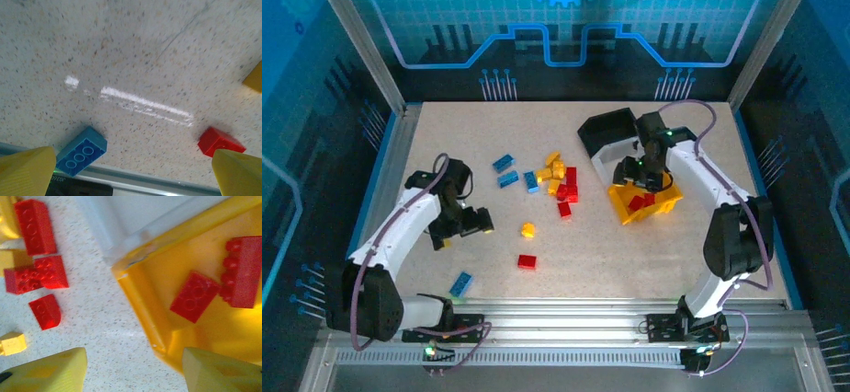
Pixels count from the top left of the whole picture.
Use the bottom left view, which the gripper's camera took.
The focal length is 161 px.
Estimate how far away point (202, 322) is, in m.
0.187
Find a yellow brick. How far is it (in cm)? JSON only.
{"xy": [12, 343], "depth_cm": 28.3}
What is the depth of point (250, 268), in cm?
13.8
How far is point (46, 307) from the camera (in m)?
0.229
